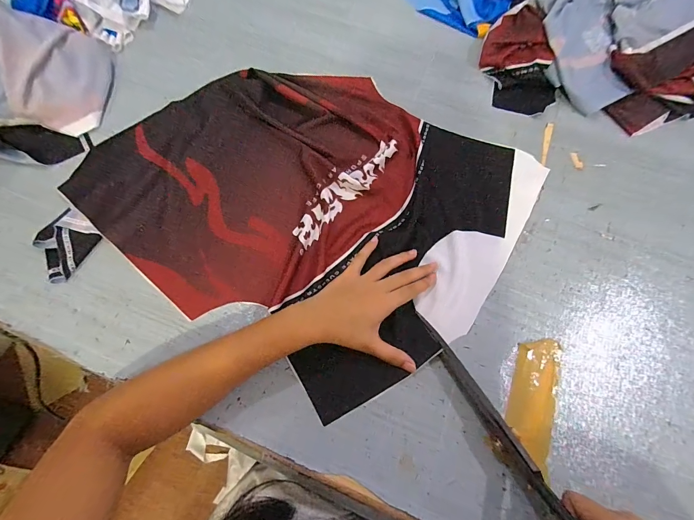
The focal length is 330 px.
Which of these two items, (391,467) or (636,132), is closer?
(391,467)

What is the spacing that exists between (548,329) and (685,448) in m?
0.171

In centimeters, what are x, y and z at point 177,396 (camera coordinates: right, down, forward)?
(-15.2, 12.2, 29.3)

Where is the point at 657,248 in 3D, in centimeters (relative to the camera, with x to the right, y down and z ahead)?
(40.5, -1.5, 42.7)

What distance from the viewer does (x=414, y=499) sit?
314mm

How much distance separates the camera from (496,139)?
49.0 centimetres

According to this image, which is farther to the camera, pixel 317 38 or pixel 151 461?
pixel 151 461

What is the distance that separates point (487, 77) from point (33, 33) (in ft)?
2.195

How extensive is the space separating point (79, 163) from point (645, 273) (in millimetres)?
762

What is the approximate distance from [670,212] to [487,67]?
334 mm

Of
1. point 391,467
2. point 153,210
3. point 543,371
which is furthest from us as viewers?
point 153,210

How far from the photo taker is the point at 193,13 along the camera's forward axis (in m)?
0.573

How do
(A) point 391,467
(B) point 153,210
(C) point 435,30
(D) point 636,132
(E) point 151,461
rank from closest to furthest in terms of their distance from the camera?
(A) point 391,467, (B) point 153,210, (D) point 636,132, (C) point 435,30, (E) point 151,461

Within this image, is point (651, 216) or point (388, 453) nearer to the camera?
point (388, 453)

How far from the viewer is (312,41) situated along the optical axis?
1.833 ft

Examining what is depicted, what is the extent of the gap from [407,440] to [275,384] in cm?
14.9

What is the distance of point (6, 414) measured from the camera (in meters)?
1.084

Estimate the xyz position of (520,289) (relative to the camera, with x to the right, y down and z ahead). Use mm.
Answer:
(211, 36, 399)

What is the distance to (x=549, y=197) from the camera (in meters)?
0.448

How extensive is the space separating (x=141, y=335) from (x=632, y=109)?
75.0cm

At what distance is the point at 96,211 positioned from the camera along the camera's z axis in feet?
1.380

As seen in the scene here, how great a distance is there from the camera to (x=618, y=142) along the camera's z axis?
48.5 cm

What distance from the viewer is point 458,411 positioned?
1.132 ft
